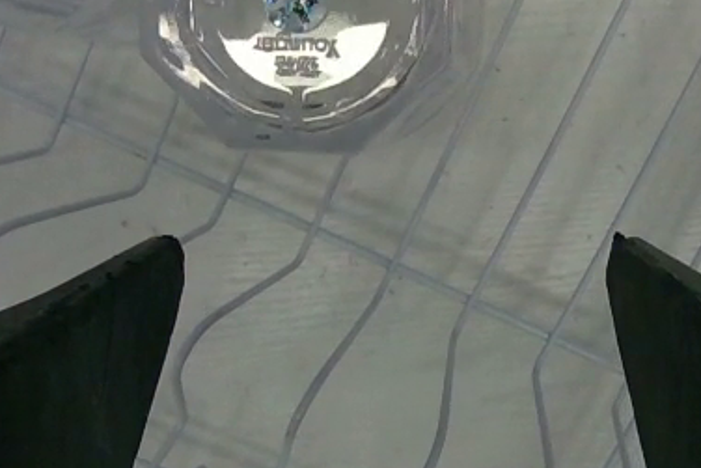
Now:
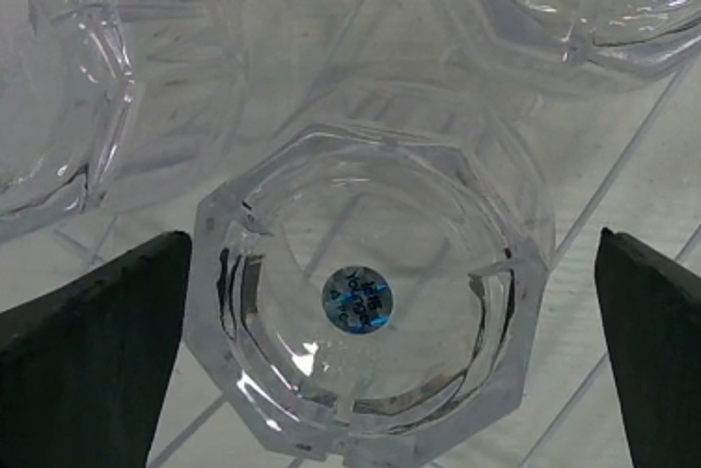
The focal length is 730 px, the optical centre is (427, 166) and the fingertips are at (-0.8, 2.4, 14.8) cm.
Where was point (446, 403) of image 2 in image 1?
[387, 84]
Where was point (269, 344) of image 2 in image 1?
[221, 51]
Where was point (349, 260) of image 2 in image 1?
out of view
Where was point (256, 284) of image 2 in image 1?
out of view
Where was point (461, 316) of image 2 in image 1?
[392, 7]
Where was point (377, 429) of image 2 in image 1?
[327, 122]
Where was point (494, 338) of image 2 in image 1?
[425, 17]
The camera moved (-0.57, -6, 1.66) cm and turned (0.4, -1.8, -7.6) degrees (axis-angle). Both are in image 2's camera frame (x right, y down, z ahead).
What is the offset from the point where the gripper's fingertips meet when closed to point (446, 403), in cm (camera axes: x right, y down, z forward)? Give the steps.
Match in image 1: (387, 84)
Lens distortion: small
Corrected for the turn = (387, 84) rotated by (-0.4, 1.8, 7.6) degrees = (421, 86)
Parallax in y = 86 - 403 = -317 px
Pixels from centre = 86 - 166 = -80 px
Depth = (focal length · move down - pixels from centre · move ahead) / parallax = (730 · (-6) - (-80) · 1.66) / (-317) = (-4380 - (-132.8)) / (-317) = -4247.2 / (-317) = 13.4 cm
Right of the camera = (x - centre x) · depth / focal length = (446 - 427) · 13.4 / 730 = 0.3 cm
Down from the camera = (y - centre y) · depth / focal length = (403 - 166) · 13.4 / 730 = 4.4 cm
From the fingertips = (right, down, depth) - fingertips = (0.3, 4.4, 13.4) - (-0.8, 2.4, 14.8) = (1.1, 2.0, -1.4) cm
If I closed now, would that point be between the fingertips? yes
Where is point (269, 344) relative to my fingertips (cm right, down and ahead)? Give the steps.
Match in image 1: (221, 51)
Lens distortion: small
Corrected for the turn = (221, 51) rotated by (-0.4, 1.8, 7.6) degrees = (262, 33)
Parallax in y = 33 - 344 = -311 px
Pixels from centre = 33 - 166 = -133 px
Depth = (focal length · move down - pixels from centre · move ahead) / parallax = (730 · (-6) - (-133) · 1.66) / (-311) = (-4380 - (-220.78)) / (-311) = -4159.22 / (-311) = 13.4 cm
Right of the camera = (x - centre x) · depth / focal length = (269 - 427) · 13.4 / 730 = -2.9 cm
Down from the camera = (y - centre y) · depth / focal length = (344 - 166) · 13.4 / 730 = 3.3 cm
From the fingertips = (right, down, depth) - fingertips = (-2.9, 3.3, 13.4) - (-0.8, 2.4, 14.8) = (-2.1, 0.9, -1.4) cm
If I closed now, would that point be between the fingertips? maybe
